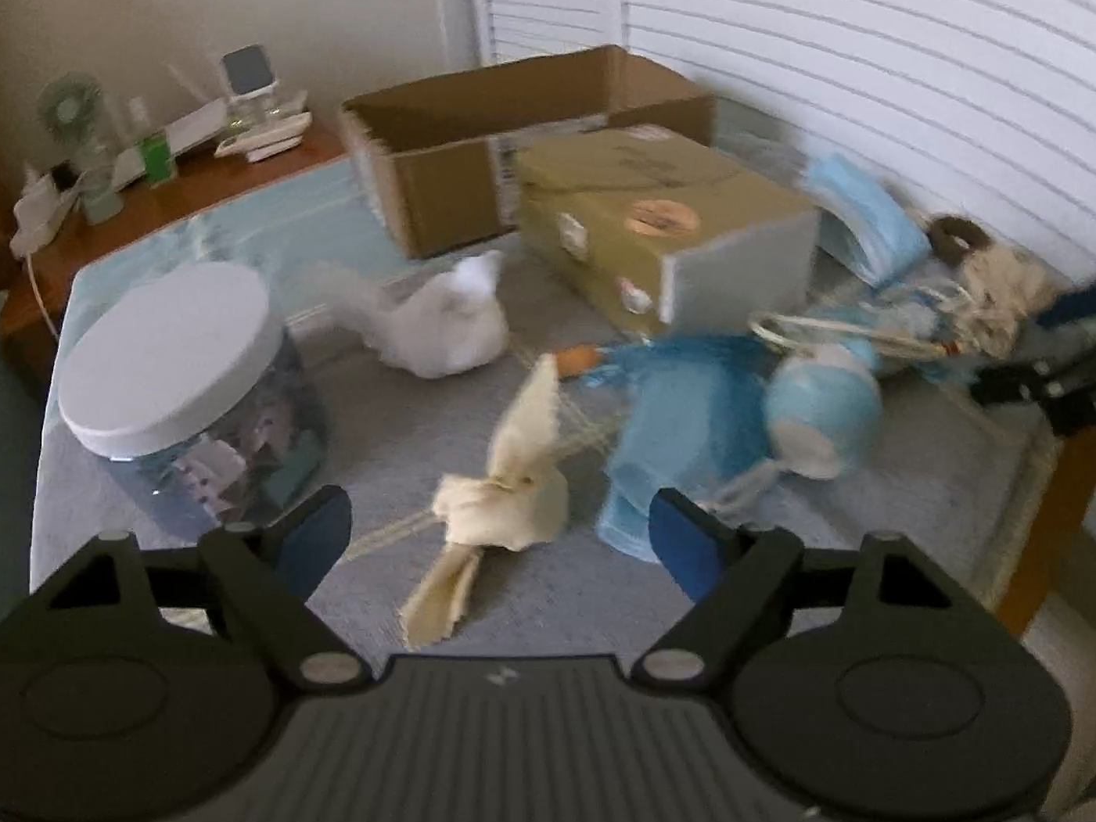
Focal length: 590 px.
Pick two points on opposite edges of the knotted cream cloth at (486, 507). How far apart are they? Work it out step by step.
Real size ≈ 3.8 cm
Endpoints: (448, 475), (532, 544)
Size in pixels = sqrt((532 - 448)^2 + (544 - 475)^2) = 109 px
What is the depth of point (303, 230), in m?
0.39
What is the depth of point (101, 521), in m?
0.22
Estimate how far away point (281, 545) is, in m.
0.10
